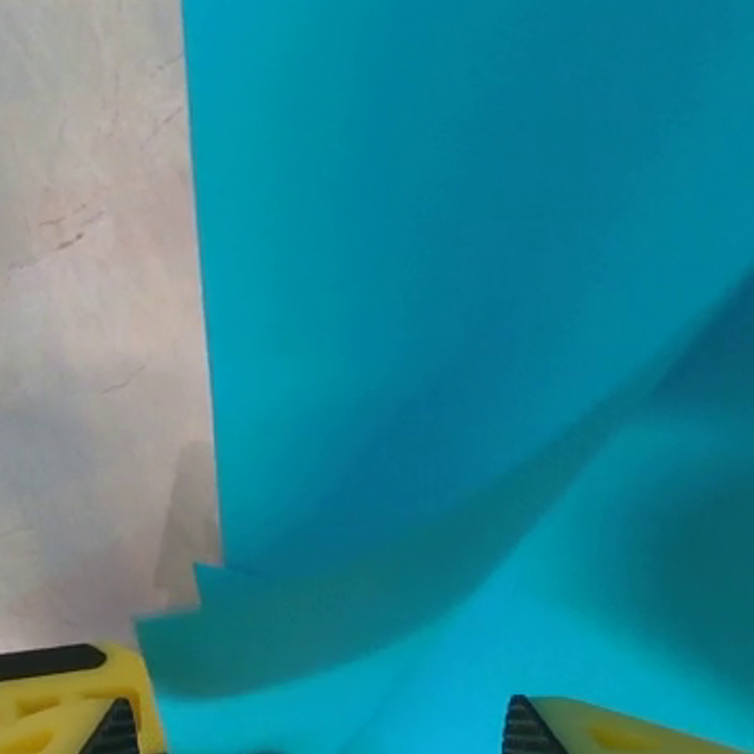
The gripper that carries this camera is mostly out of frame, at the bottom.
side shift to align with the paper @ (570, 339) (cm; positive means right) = 2.8
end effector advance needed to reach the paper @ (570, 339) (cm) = 1.8
